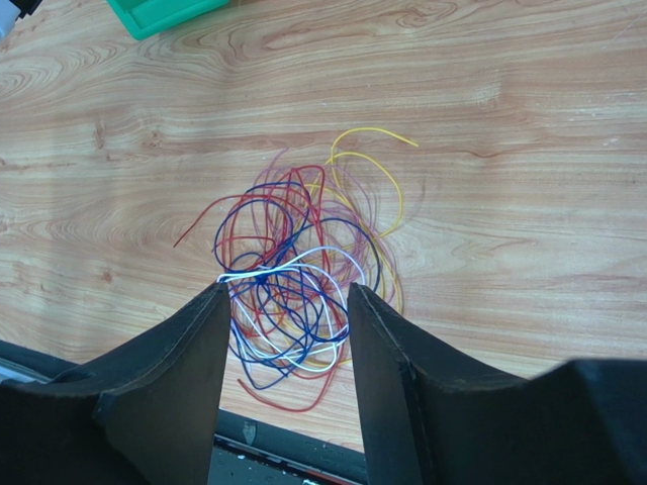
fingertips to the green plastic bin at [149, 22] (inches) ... 15.6
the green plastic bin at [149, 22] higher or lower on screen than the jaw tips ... higher
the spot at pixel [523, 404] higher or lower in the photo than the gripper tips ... lower
